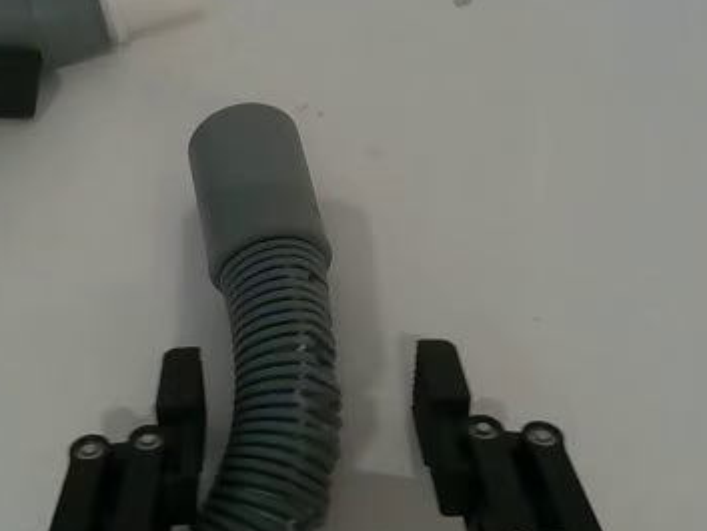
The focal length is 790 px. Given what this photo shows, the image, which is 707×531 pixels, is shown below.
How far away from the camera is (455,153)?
195mm

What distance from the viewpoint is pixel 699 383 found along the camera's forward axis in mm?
170

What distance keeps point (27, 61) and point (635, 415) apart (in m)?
0.160

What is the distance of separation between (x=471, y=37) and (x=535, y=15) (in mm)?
19

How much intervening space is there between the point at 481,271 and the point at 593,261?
25 millimetres

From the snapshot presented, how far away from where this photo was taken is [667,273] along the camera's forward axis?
182 millimetres

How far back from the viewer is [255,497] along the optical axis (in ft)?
0.495

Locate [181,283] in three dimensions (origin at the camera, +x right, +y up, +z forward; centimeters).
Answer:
(-3.9, -0.4, 17.7)

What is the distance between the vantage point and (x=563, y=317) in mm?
176

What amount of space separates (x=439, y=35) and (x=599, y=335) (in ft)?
0.296

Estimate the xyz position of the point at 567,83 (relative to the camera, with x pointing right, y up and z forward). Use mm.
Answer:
(54, 46, 206)

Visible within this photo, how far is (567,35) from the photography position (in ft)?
0.702

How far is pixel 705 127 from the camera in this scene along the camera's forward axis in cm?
20.1

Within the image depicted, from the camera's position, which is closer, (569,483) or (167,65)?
(569,483)

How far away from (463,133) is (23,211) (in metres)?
0.109

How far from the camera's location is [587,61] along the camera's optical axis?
21.0 centimetres

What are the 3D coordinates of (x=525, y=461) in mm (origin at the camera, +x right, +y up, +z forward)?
(32, -37, 151)

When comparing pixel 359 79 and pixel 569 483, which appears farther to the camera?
pixel 359 79

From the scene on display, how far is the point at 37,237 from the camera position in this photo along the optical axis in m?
0.182

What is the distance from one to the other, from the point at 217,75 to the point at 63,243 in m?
0.060
